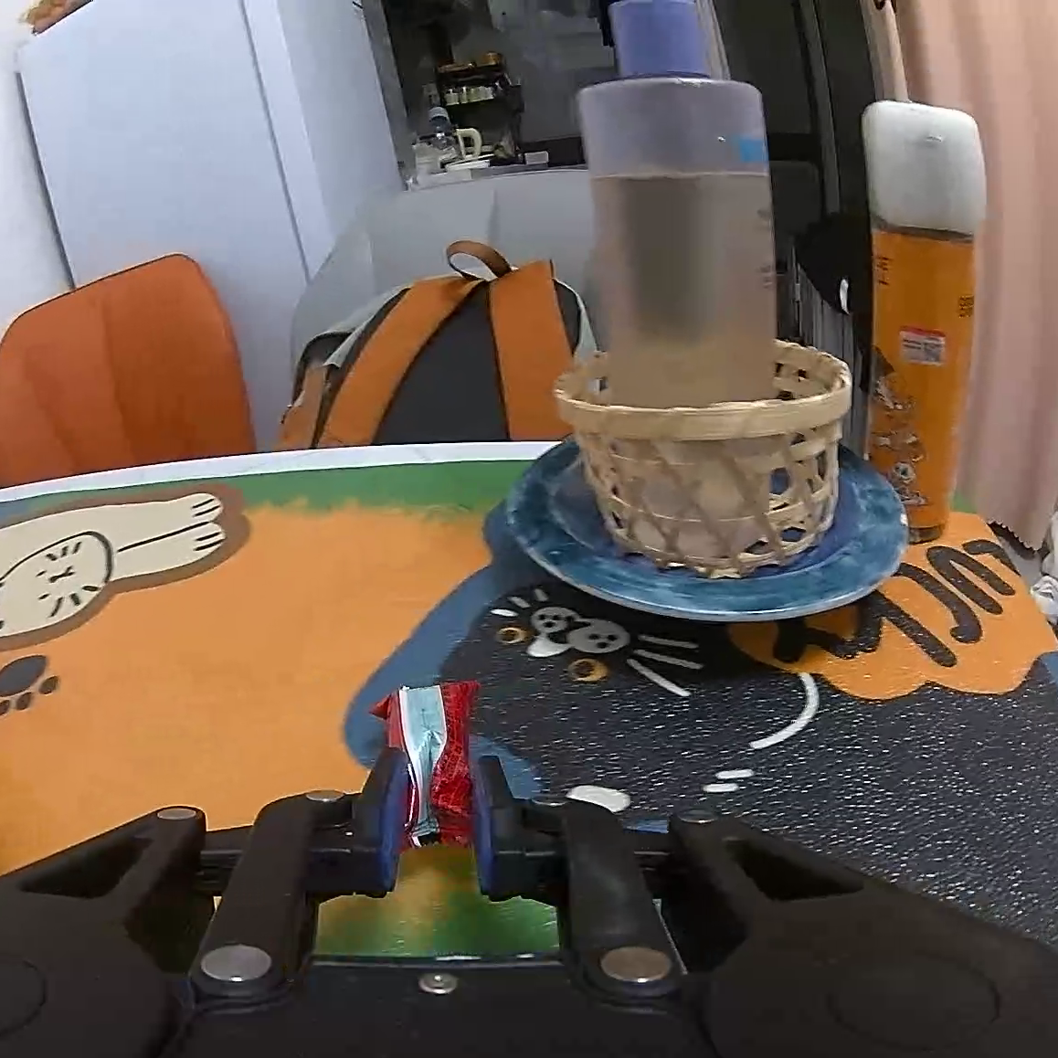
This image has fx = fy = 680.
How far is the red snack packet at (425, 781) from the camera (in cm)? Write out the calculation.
Real span ~ 3.4 cm
Endpoints: (425, 687), (425, 842)
Span in pixels = 842 - 687 = 155 px
Distance = focal length * real span / span in pixels = 680 * 3.4 / 155 = 14.9 cm
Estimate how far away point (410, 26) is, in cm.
208.5
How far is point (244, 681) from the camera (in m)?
0.264
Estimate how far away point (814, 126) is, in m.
2.044
